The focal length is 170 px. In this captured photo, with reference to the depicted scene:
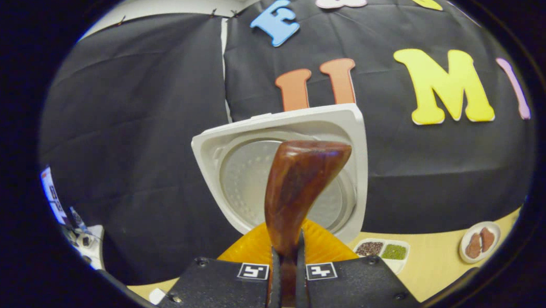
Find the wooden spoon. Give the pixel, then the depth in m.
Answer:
(297, 185), 0.072 m

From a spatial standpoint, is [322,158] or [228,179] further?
[228,179]

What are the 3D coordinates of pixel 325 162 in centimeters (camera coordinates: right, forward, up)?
(2.2, 6.9, -0.4)

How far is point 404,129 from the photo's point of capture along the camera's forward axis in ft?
1.432

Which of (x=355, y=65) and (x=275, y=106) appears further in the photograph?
(x=275, y=106)

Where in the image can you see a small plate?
(479, 243)

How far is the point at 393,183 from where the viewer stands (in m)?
0.481

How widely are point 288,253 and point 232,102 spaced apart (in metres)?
0.762

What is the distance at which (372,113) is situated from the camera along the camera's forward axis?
481 mm

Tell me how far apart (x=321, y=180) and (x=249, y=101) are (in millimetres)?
695

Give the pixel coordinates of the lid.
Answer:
(248, 170)

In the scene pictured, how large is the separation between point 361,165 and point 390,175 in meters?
0.482

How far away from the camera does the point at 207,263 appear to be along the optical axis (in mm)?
64

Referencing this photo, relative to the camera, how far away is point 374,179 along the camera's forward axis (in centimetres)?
51.4

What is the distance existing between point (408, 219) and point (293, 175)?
716 mm

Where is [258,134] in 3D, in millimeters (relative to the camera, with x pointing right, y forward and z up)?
(-15, 179, 24)

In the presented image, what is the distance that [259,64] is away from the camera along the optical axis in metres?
0.654

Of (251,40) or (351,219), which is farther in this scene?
(251,40)

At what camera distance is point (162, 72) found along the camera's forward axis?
69.4 centimetres

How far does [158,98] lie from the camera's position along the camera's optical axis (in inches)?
27.82
